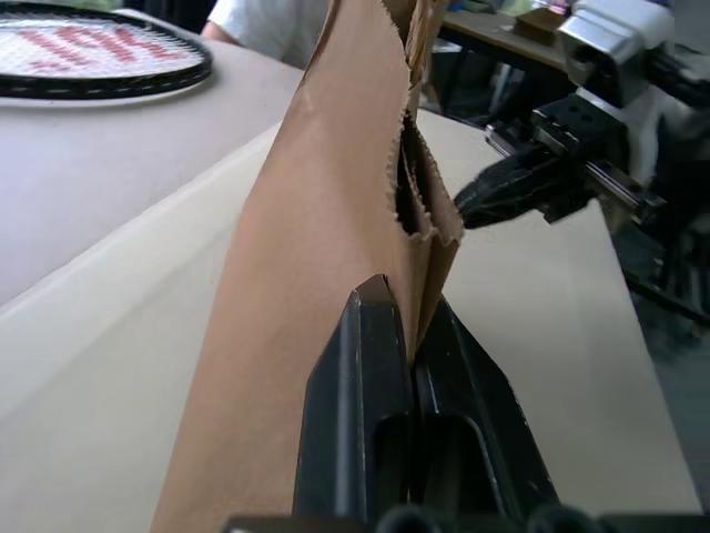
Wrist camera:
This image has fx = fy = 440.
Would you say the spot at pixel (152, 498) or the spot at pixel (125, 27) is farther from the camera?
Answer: The spot at pixel (125, 27).
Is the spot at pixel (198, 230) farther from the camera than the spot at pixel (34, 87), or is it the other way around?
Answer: The spot at pixel (34, 87).
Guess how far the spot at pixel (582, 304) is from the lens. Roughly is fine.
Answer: Approx. 330 millimeters.
